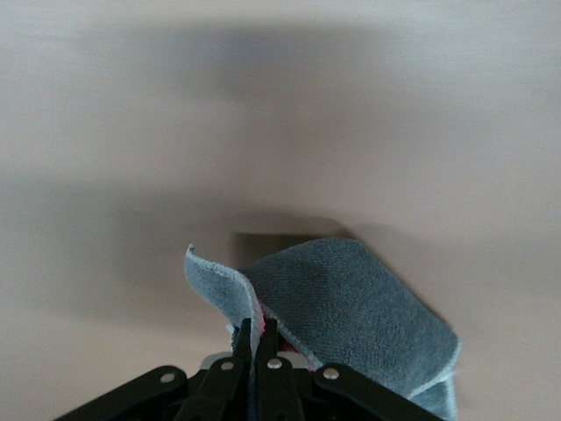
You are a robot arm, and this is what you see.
Give me the depth of the cloth near (x=351, y=302). Give it in centimeters.
Answer:
18.7 centimetres.
what is distance of the spot at pixel (x=509, y=53) to the camera
Give it in centimeters.
Answer:
16.0 centimetres.
Please tell me the depth of the spot at pixel (x=181, y=46) as seen from the camera. Give it in centimeters.
Answer:
18.4 centimetres.
Is the distance from the camera to the spot at pixel (x=332, y=310) smaller than the distance from the camera to the spot at pixel (x=344, y=222)?
Answer:
Yes.
What distance separates the cloth near (x=351, y=302) from the spot at pixel (x=441, y=224)? Give it in centimeters.
Answer:
7.2 centimetres.
